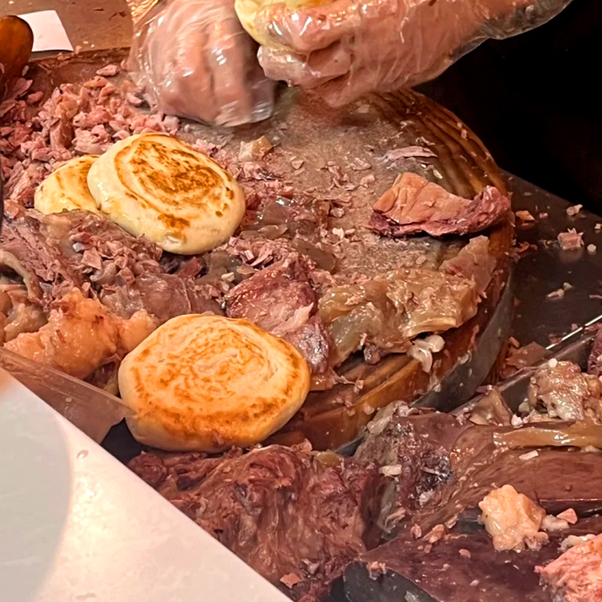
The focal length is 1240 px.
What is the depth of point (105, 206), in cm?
80.9
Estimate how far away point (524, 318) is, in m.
0.883
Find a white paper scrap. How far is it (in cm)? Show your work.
Location: (47, 31)
Edge pixels: (30, 13), (65, 50)
Size in the image = sqrt((65 - 30)^2 + (50 - 13)^2) = 51 px
Real size ≈ 4.3 cm
Distance = focal length * real size / size in the image = 1240 * 4.3 / 51 = 104.5 cm
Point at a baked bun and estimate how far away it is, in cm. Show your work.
Location: (211, 385)
Edge pixels: (120, 392), (309, 376)
Size in the image = sqrt((309 - 120)^2 + (392 - 376)^2) = 190 px
Real size ≈ 10.6 cm
Distance = focal length * real size / size in the image = 1240 * 10.6 / 190 = 69.2 cm
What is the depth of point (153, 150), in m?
0.839
